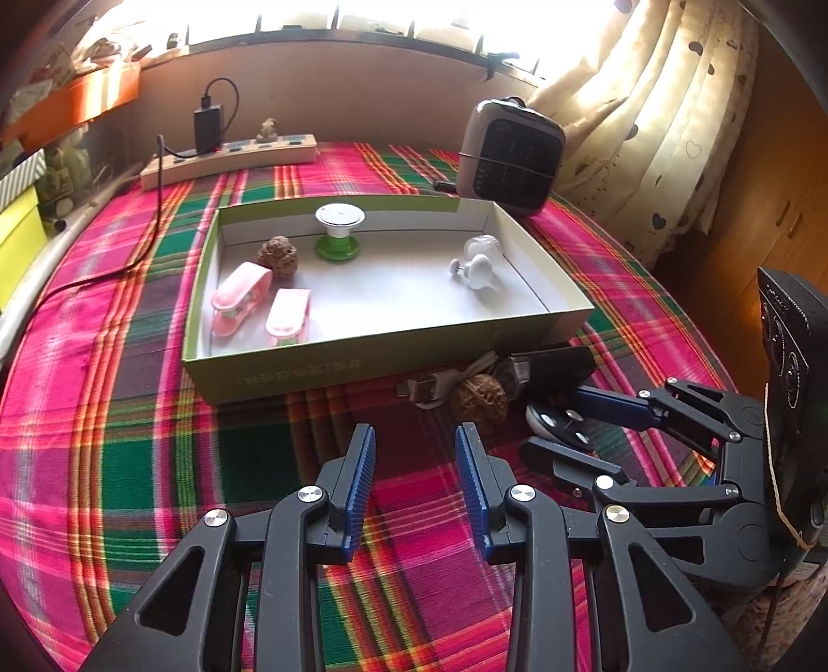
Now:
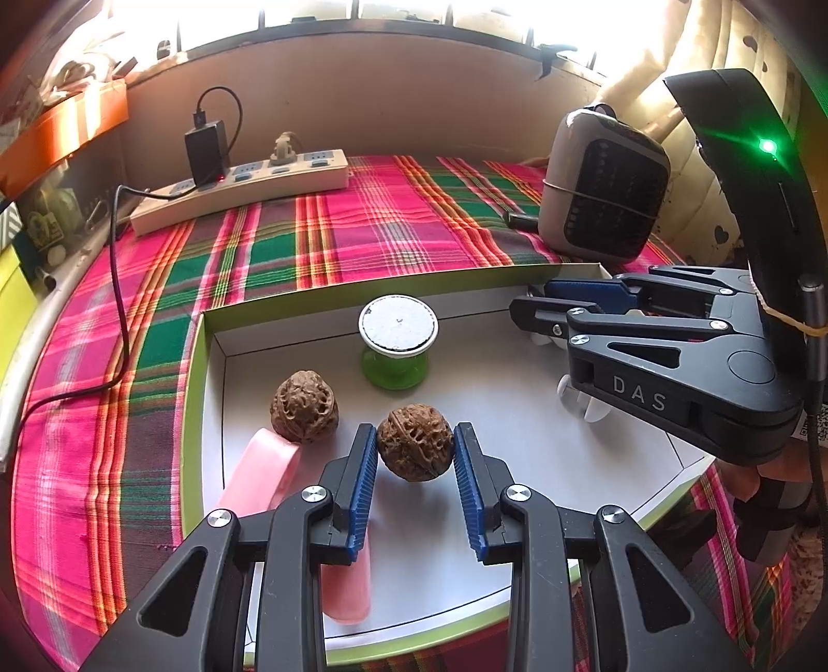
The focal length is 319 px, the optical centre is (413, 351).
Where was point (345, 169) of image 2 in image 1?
[314, 148]
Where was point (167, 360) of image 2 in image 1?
[179, 251]
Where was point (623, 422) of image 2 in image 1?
[506, 296]
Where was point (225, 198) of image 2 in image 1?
[221, 164]
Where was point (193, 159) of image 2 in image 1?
[198, 133]
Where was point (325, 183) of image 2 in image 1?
[298, 157]
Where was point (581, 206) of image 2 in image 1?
[486, 168]
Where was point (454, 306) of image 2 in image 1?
[382, 221]
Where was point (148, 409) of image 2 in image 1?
[161, 276]
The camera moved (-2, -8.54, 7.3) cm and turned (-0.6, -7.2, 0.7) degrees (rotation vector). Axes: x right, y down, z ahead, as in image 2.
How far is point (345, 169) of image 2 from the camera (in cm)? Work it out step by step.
Same point in image 1: (314, 148)
Lens distortion: too large to triangulate
Depth ≈ 28.1 cm
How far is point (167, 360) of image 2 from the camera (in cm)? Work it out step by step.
Same point in image 1: (179, 251)
Lens distortion: too large to triangulate
Depth ≈ 14.7 cm
